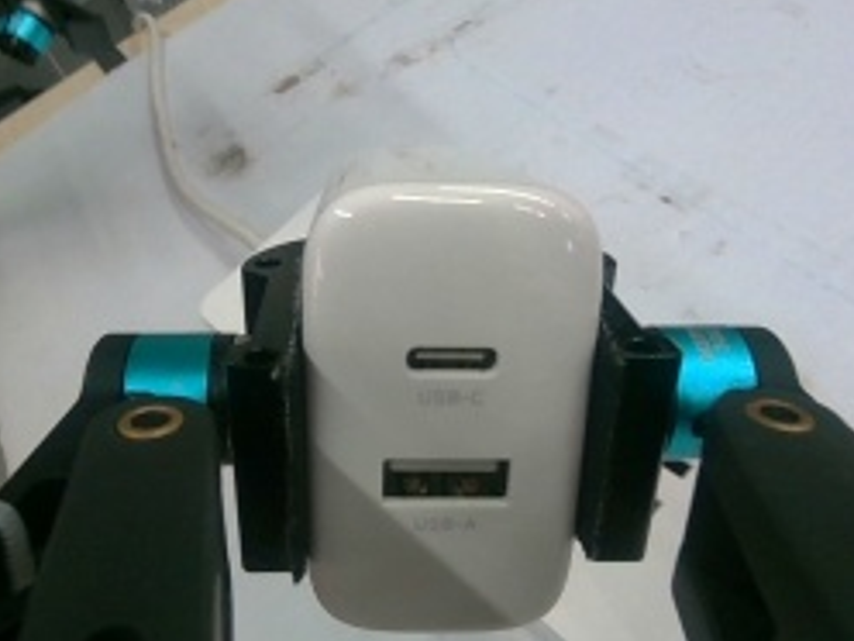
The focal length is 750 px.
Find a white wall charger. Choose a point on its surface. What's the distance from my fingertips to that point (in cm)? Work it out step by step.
Where the fingertips would meet: at (419, 384), depth ≈ 11.2 cm
White wall charger: at (449, 273), depth ≈ 8.7 cm
Forward = object depth - fingertip depth = 8.7 - 11.2 = -2.5 cm
Right of the fingertips ≈ 0.1 cm
Down from the fingertips ≈ -1.4 cm
Total distance = √(forward² + right² + down²) = √((-2.5)² + 0.1² + (-1.4)²) = 2.9 cm
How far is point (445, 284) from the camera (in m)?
0.087
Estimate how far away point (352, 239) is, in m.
0.086
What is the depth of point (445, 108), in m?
0.380
